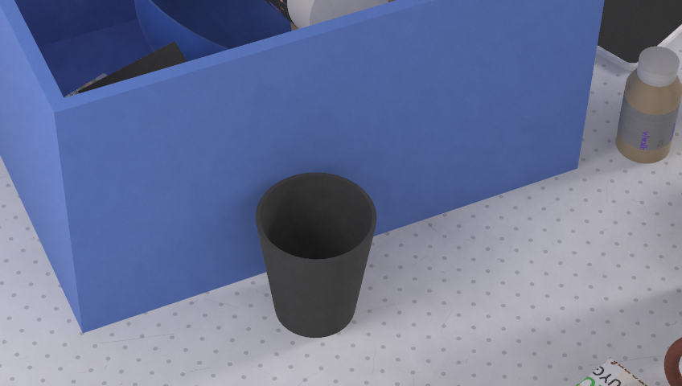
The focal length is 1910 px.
<question>Depth of the cup near column 315, row 232 from the viewer?</question>
<answer>around 1.36 meters</answer>
<question>Please estimate how far the cup near column 315, row 232 lies from the surface at column 100, row 31.</question>
<answer>around 0.31 meters</answer>
<question>Tell me the distance between the surface at column 527, row 215 and the bottle near column 650, row 107.</question>
<answer>around 0.12 meters</answer>
<question>Looking at this photo, what's the depth of the bottle near column 650, row 107?</question>
<answer>around 1.42 meters</answer>
<question>In this picture, how far from the camera is the surface at column 527, row 160?</question>
<answer>around 1.43 meters</answer>
<question>How far are the surface at column 435, row 28 and the surface at column 42, row 356 from each other?</question>
<answer>around 0.36 meters</answer>
<question>Tell me the distance from the viewpoint to the surface at column 100, row 31.</question>
<answer>around 1.55 meters</answer>
<question>The surface at column 148, row 25 — depth?</question>
<answer>around 1.38 meters</answer>
